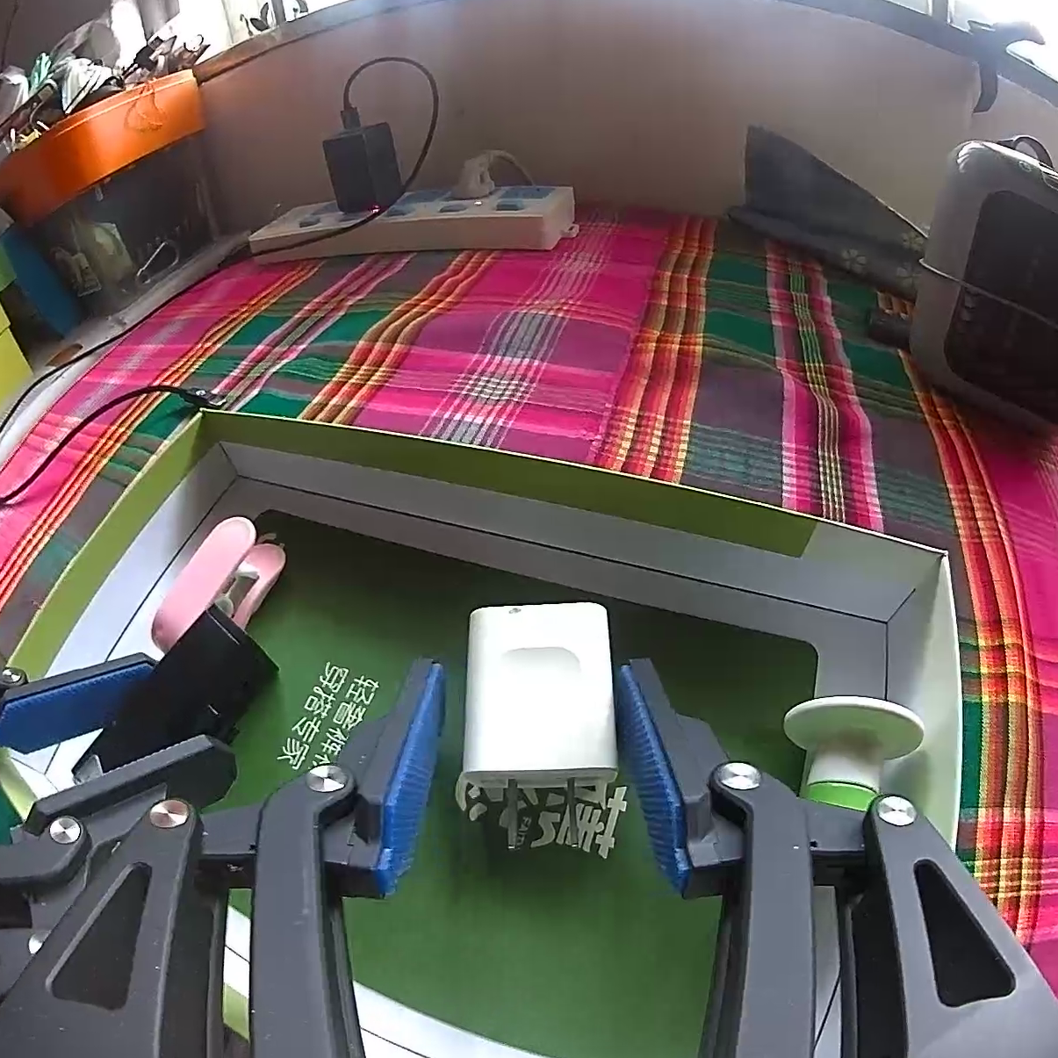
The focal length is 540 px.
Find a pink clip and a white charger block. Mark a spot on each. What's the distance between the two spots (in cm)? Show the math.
Pink clip: pixel (229, 573), depth ≈ 13.4 cm
White charger block: pixel (541, 724), depth ≈ 10.7 cm
Gap in the image plane ≈ 9.0 cm
Depth gap = 13.4 - 10.7 = 2.7 cm
Distance = sqrt(gap in the image plane^2 + depth gap^2) = sqrt(9.0^2 + 2.7^2) = 9.4 cm
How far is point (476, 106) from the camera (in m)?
0.328
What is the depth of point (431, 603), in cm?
15.2
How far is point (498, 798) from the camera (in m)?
0.117
